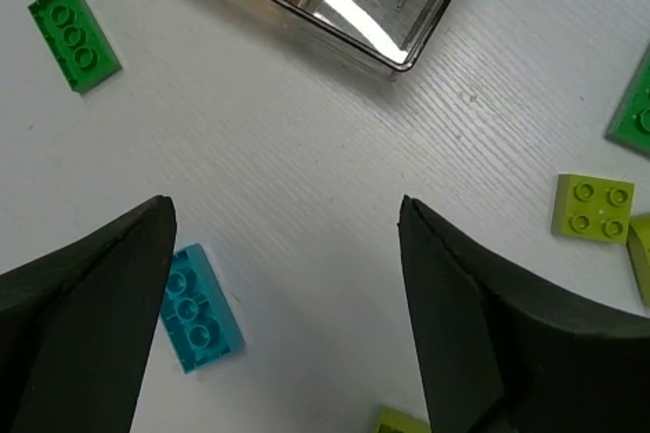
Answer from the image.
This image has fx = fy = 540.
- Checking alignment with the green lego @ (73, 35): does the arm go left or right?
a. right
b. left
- b
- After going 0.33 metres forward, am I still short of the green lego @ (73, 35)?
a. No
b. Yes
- a
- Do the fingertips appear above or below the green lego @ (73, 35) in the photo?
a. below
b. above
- a
